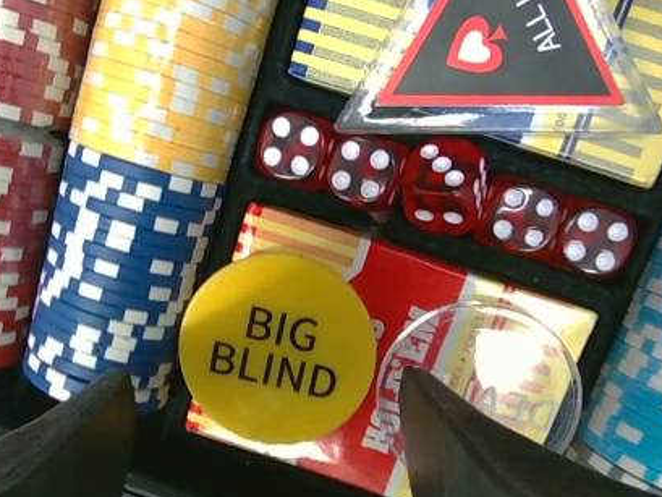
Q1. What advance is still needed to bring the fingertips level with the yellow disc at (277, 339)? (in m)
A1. 0.011 metres

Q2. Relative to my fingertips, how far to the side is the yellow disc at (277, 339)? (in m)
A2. right 0.002 metres

